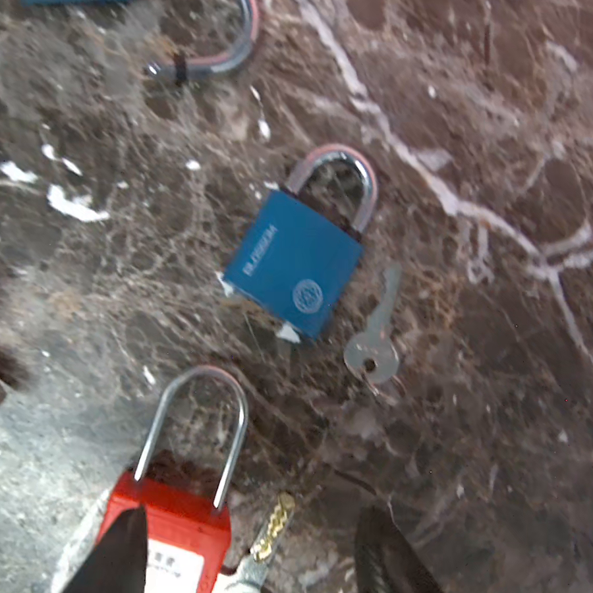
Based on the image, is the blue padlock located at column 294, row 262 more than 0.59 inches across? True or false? true
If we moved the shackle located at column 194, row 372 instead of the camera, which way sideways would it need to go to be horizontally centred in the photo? right
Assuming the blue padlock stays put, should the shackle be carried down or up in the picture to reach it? up
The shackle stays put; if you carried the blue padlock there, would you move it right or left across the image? left
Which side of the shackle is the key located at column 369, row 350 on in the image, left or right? right
